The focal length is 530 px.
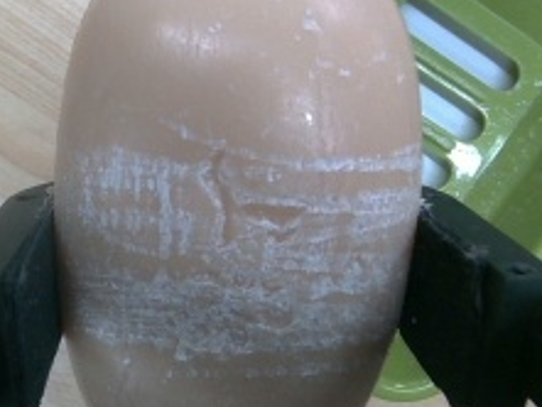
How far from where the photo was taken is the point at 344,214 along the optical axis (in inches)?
3.03

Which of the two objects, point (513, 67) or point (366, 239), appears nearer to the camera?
point (366, 239)

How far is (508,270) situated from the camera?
7.6 cm

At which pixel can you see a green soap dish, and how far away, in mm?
[538,69], 175 mm

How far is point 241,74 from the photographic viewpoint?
0.070m

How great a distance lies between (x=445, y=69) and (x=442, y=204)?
0.089 m

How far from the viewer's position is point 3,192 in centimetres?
16.3

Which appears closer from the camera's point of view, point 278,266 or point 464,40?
point 278,266

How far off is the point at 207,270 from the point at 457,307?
0.121 ft

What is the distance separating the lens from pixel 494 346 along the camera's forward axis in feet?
0.253

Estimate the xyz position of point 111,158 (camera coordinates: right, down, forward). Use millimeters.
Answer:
(-23, -6, 73)

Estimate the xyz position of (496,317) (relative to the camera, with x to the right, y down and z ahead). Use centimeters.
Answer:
(3.0, 1.5, 7.6)

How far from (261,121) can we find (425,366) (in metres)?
0.050

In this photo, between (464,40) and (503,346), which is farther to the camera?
(464,40)

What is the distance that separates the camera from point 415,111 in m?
0.084

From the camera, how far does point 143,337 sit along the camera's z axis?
0.078 meters

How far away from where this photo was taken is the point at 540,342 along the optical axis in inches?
3.02

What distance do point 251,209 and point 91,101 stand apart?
0.090 ft
